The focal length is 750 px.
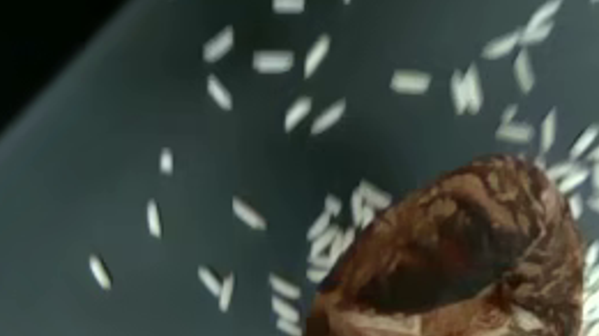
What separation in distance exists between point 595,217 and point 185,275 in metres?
0.078

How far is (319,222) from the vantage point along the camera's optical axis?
0.460 ft

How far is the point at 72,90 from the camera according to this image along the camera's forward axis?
0.483 ft

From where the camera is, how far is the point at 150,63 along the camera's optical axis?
0.145m

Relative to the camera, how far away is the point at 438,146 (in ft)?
0.447

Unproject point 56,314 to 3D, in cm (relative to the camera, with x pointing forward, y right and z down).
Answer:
(14.9, -4.7, 2.9)

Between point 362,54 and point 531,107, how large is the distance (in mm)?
32

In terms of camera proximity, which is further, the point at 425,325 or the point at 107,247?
the point at 107,247

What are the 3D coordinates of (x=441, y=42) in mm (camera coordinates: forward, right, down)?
(136, 26, -23)

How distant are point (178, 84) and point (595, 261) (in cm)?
8.4

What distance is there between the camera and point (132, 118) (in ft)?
0.478

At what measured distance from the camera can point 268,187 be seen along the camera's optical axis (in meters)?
0.142

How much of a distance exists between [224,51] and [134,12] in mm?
18

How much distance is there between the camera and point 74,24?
0.142 m

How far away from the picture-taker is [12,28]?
0.133 metres

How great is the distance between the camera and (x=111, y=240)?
0.147m

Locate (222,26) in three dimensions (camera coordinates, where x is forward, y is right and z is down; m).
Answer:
(0.143, -0.014, -0.026)

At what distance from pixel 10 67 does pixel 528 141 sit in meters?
0.093

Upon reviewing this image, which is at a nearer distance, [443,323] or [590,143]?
[443,323]
